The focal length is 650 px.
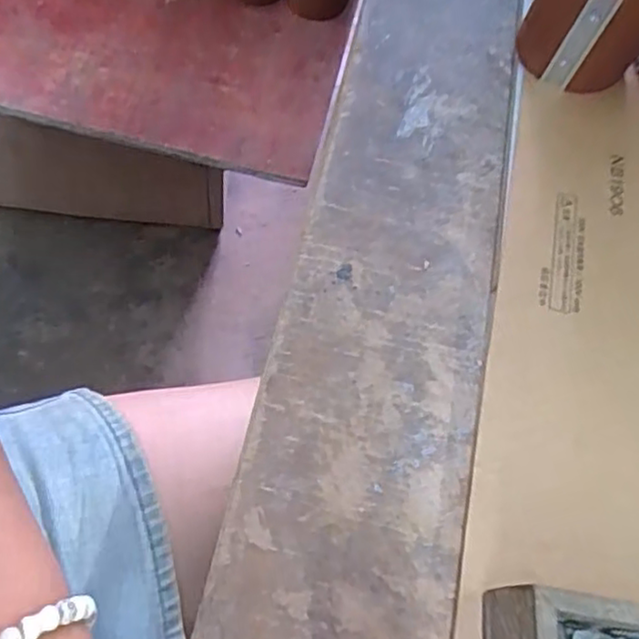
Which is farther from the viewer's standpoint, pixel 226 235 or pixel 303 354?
pixel 226 235

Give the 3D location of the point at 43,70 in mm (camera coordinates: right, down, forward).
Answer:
(-336, -303, 742)

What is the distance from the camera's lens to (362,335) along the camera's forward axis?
1.301ft

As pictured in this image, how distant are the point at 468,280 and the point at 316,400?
12.8 centimetres

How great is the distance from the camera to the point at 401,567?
1.144 feet

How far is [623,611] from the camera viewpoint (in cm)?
28.2

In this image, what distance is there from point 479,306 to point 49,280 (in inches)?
34.92

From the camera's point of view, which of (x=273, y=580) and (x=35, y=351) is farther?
(x=35, y=351)

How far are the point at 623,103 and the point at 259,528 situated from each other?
1.276 feet

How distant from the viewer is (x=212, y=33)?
803 mm

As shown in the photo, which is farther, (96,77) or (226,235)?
(226,235)

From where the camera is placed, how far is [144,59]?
761 mm

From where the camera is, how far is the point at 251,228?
3.930ft

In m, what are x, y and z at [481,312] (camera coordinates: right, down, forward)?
(0.097, -0.005, 0.413)

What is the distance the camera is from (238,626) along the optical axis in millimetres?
326

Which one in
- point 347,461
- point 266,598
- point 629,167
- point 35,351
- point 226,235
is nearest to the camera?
point 266,598

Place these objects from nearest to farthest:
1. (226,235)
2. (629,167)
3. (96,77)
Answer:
(629,167), (96,77), (226,235)

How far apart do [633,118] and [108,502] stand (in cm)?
44.1

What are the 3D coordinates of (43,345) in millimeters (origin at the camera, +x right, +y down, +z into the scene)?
(-463, 44, 1059)

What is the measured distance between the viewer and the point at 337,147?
1.479 feet

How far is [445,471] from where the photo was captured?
0.371m

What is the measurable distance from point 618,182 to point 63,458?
0.403 meters

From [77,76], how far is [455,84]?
1.578 ft
